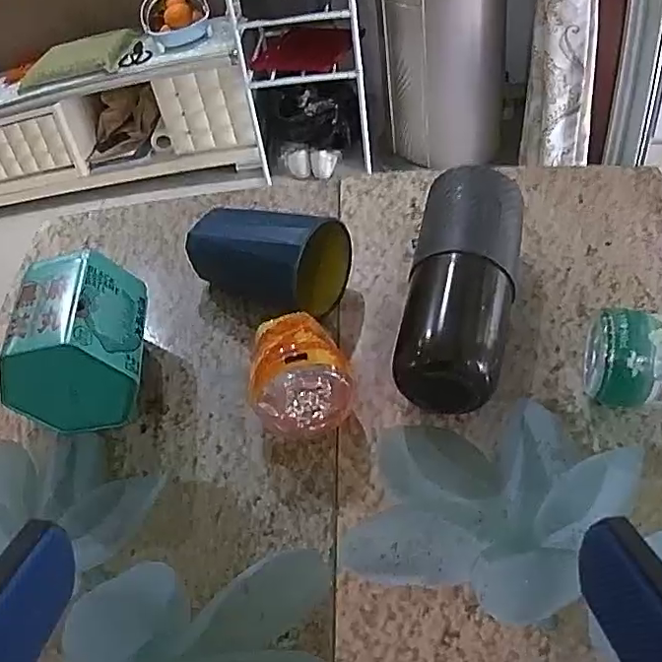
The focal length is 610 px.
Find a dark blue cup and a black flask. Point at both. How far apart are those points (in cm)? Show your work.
Dark blue cup: at (283, 263), depth ≈ 41.3 cm
Black flask: at (469, 241), depth ≈ 38.7 cm
Difference across the image ≈ 12.4 cm
Depth difference = 41.3 - 38.7 = 2.6 cm
Total distance = √(difference across the image² + depth difference²) = √(12.4² + 2.6²) = 12.7 cm
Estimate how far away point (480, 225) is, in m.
0.395
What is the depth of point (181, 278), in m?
0.510
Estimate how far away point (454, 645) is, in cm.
30.4
